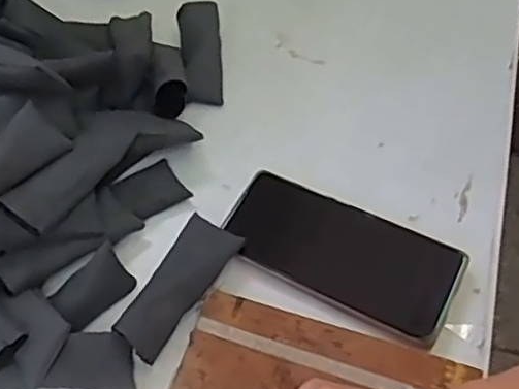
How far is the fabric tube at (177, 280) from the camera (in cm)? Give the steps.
Opposite edges: (224, 230), (135, 355)
True size ≈ 10.3 cm
Size in pixels = √((224 − 135)² + (355 − 230)²) = 153 px
Focal length ≈ 670 px
Depth = focal length × true size ÷ size in pixels = 670 × 10.3 ÷ 153 = 45.1 cm
